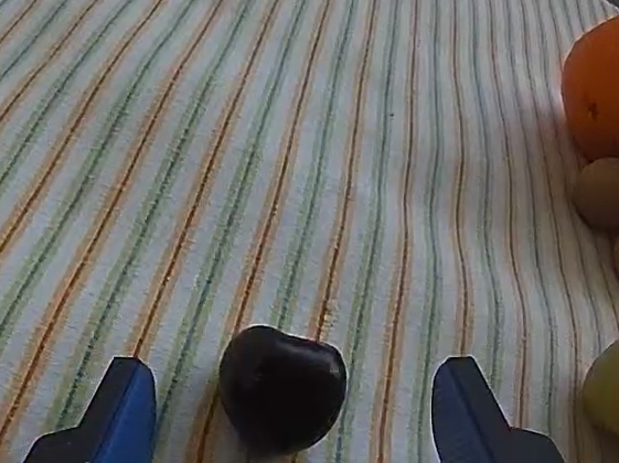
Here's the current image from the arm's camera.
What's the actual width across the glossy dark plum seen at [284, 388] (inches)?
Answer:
Maybe 0.9in.
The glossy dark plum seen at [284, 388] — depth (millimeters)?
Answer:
The camera is 120mm from the glossy dark plum seen at [284, 388].
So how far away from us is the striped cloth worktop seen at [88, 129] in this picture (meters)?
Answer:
Approximately 0.169m.
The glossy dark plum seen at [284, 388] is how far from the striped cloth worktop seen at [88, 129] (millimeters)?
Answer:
roughly 88mm
